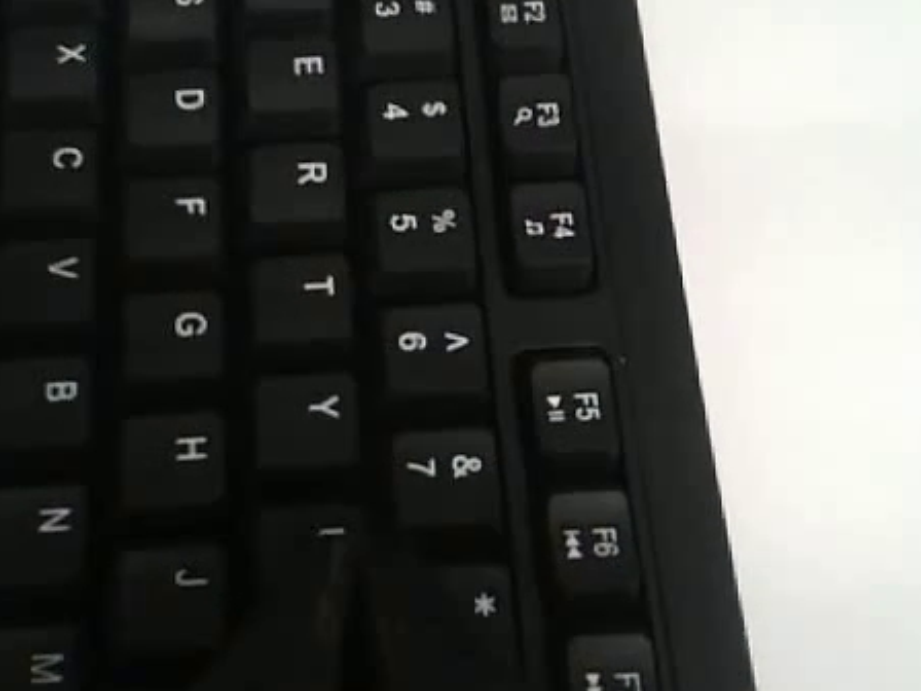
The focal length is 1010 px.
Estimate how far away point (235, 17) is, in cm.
16.6
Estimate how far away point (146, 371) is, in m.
0.145
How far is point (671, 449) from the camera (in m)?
0.143
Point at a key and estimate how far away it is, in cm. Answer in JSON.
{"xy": [29, 548], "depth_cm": 13.8}
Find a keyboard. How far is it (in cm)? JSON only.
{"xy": [186, 249], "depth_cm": 15.2}
